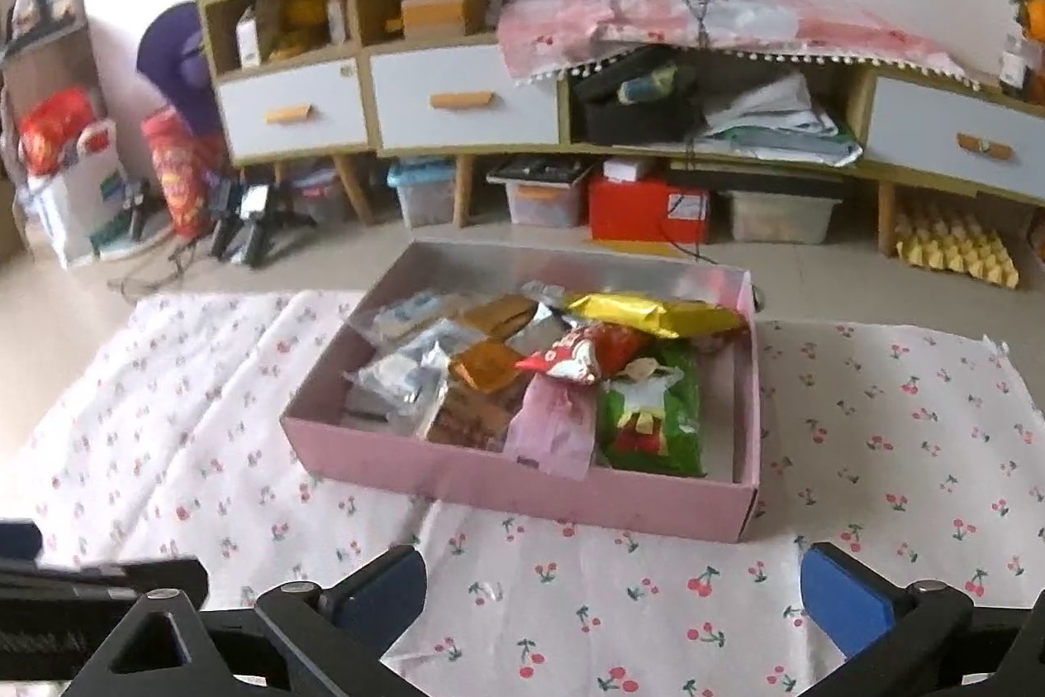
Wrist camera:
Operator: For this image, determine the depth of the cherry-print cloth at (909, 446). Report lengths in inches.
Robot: 13.9 inches
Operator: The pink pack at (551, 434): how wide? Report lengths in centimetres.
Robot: 3.8 centimetres
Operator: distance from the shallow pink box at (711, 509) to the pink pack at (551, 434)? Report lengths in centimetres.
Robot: 8.4 centimetres
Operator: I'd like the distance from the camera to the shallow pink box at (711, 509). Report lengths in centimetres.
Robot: 28.8 centimetres
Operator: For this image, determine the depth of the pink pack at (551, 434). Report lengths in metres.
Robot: 0.281 metres
